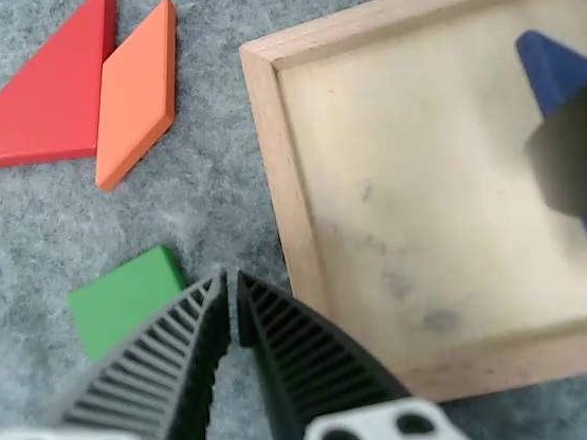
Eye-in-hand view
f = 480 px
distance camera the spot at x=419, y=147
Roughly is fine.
roughly 15 centimetres

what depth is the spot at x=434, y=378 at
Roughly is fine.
roughly 13 centimetres

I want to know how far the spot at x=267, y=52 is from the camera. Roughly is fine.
roughly 16 centimetres

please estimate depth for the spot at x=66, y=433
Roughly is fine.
roughly 7 centimetres

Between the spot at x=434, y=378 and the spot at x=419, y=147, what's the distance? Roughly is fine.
roughly 7 centimetres

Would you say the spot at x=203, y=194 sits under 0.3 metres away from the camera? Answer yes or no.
yes

